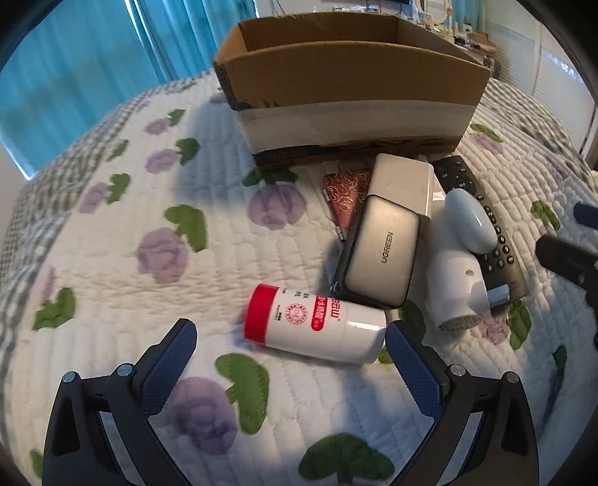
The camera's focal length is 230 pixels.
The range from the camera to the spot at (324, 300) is 121mm.
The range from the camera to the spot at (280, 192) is 188mm.
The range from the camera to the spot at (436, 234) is 136mm.
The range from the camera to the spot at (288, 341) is 114mm.
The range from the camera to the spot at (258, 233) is 172mm.
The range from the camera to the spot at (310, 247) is 167mm.
